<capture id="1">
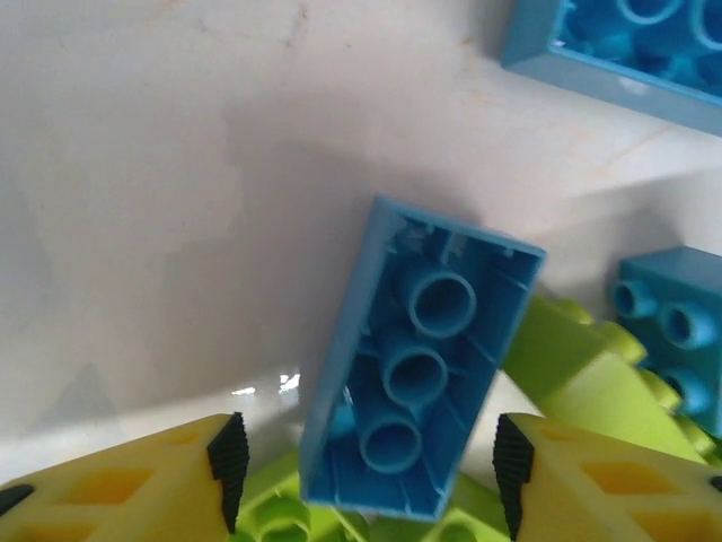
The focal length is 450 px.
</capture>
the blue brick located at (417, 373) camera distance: 0.093 meters
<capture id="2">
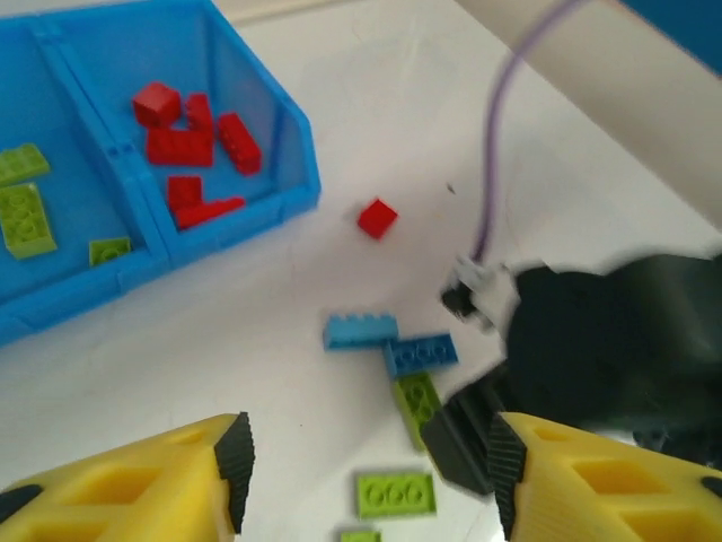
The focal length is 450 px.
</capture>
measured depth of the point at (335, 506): 0.345 meters
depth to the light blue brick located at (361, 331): 0.391 meters
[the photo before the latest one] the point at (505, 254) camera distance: 0.087 meters
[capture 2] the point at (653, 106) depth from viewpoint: 0.664 meters
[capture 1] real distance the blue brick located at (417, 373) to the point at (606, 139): 0.070 meters
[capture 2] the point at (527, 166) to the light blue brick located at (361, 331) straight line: 0.365 meters
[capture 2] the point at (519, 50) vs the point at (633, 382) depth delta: 0.615 meters
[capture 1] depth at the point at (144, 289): 0.097 meters
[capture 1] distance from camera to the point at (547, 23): 0.075 meters
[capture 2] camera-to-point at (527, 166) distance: 0.601 meters
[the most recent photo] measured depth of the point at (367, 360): 0.410 meters
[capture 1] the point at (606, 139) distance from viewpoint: 0.103 meters
